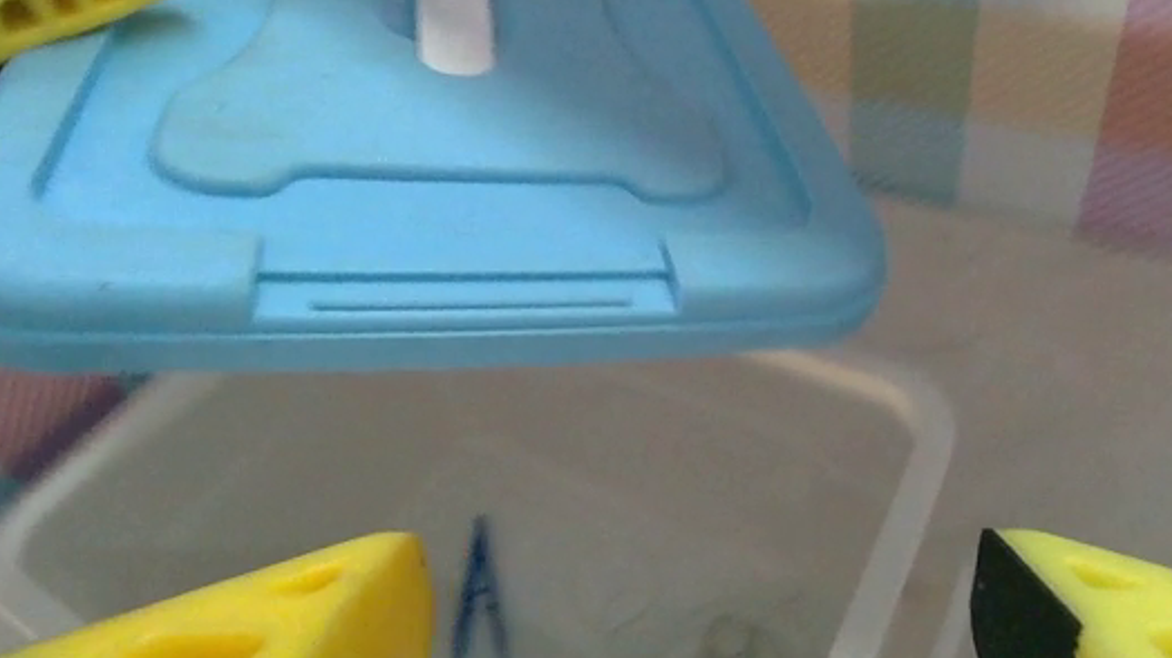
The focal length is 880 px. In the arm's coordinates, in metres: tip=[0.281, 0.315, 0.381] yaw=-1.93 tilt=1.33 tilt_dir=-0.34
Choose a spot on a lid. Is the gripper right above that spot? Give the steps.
Lid: at (432, 130)
Where the gripper would land: below the image
Error right in the image: about -0.079 m
Error up in the image: about 0.166 m
Image right, in the arm's axes = (cos(yaw), sin(yaw)) = (cos(-1.93), sin(-1.93)) = (-0.352, -0.936)
Image up, in the arm's axes = (-sin(yaw), cos(yaw)) = (0.936, -0.352)
Move = error right * image right + error up * image up = -0.079 * (-0.352, -0.936) + 0.166 * (0.936, -0.352) = (0.183, 0.016) m
New position = tip + move = (0.281, 0.315) + (0.183, 0.016) = (0.464, 0.331) m
Length of the move = sqrt(0.183^2 + 0.016^2) = 0.184 m
Lined up (within 0.02 m)? 0.184 >= 0.02, so no
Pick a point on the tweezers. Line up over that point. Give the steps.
Tweezers: at (479, 560)
Where the gripper would land: below the image
Error right in the image: about -0.160 m
Error up in the image: about 0.219 m
Image right, in the arm's axes = (cos(yaw), sin(yaw)) = (cos(-1.93), sin(-1.93)) = (-0.352, -0.936)
Image up, in the arm's axes = (-sin(yaw), cos(yaw)) = (0.936, -0.352)
Move = error right * image right + error up * image up = -0.160 * (-0.352, -0.936) + 0.219 * (0.936, -0.352) = (0.261, 0.073) m
New position = tip + move = (0.281, 0.315) + (0.261, 0.073) = (0.542, 0.388) m
Length of the move = sqrt(0.261^2 + 0.073^2) = 0.271 m
Lined up to begin with (within 0.02 m)? 0.271 >= 0.02, so no
